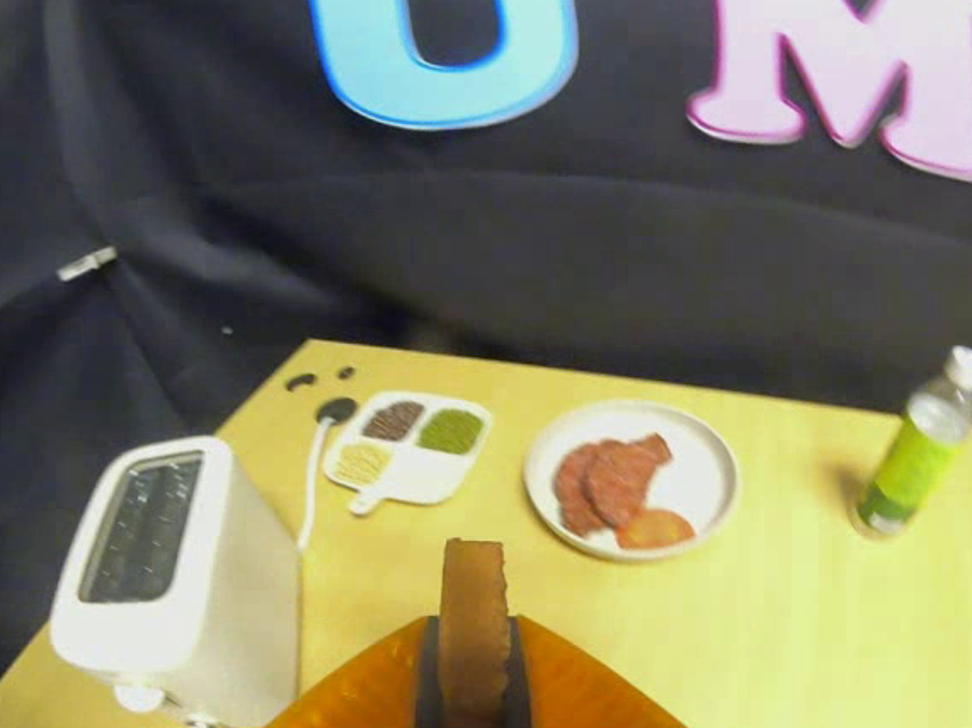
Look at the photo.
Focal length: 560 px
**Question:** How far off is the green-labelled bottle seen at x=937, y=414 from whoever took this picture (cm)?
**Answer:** 33.3

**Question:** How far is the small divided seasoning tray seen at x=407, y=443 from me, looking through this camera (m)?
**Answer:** 0.600

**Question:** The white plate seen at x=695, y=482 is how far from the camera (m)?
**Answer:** 0.514

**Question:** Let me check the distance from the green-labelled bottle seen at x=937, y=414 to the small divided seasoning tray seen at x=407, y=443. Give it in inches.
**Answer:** 20.3

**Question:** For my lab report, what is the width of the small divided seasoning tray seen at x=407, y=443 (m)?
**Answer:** 0.168

